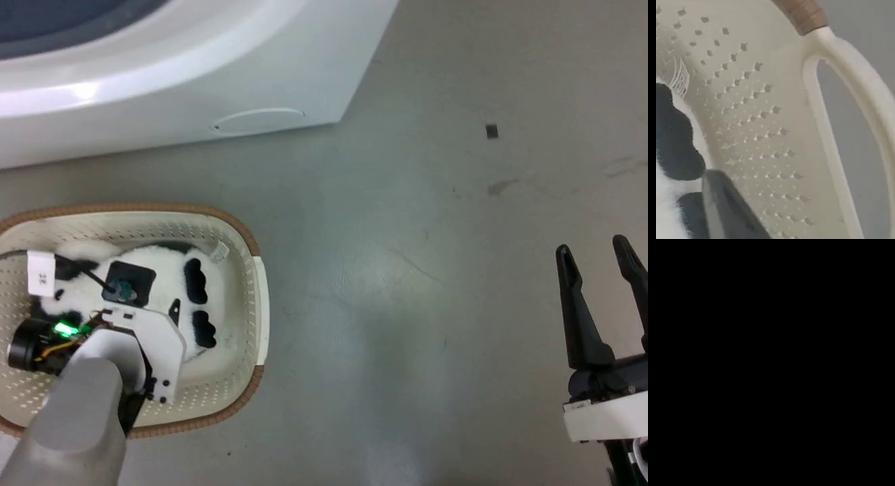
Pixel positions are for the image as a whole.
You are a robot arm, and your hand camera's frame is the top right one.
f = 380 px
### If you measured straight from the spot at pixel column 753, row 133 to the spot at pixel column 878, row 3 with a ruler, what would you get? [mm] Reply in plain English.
The distance of the spot at pixel column 753, row 133 from the spot at pixel column 878, row 3 is about 200 millimetres.

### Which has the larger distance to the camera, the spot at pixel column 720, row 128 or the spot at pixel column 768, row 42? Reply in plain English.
Of the spot at pixel column 720, row 128 and the spot at pixel column 768, row 42, the more distant from the viewpoint is the spot at pixel column 720, row 128.

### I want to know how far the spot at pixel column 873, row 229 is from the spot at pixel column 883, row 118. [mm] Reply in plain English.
The 3D distance between the spot at pixel column 873, row 229 and the spot at pixel column 883, row 118 comes to 208 millimetres.

